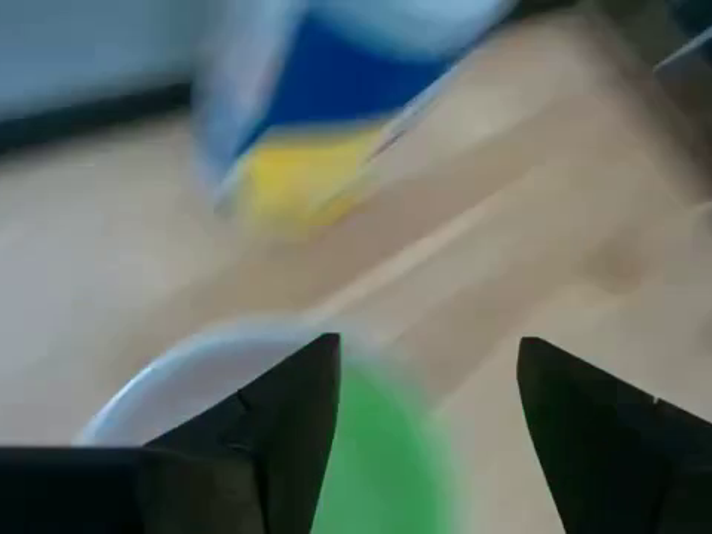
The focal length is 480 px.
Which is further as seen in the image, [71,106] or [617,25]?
[617,25]

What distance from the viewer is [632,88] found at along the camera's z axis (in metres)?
0.54

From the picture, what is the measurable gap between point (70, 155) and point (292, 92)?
0.13 m

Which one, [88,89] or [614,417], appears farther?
[88,89]

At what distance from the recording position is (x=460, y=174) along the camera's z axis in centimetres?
37.1

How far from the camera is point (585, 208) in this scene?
0.42 metres

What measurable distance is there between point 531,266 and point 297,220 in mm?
185

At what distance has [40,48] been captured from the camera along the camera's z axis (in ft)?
0.90

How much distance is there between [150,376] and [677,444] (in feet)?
0.60

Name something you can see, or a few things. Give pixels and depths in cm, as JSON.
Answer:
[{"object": "green bowl", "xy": [383, 454], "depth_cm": 24.7}]

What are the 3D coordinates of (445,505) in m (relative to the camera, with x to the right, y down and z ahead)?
(0.047, 0.125, 0.248)

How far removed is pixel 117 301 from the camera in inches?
9.54

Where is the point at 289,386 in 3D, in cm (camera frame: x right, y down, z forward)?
(-1.0, 1.9, 7.7)

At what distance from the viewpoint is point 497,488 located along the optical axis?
0.28m

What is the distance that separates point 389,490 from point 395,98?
7.49 inches

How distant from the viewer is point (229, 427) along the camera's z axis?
0.06 meters

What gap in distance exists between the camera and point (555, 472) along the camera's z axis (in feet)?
0.28

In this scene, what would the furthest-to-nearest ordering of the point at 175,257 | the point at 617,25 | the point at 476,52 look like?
the point at 617,25 > the point at 476,52 > the point at 175,257
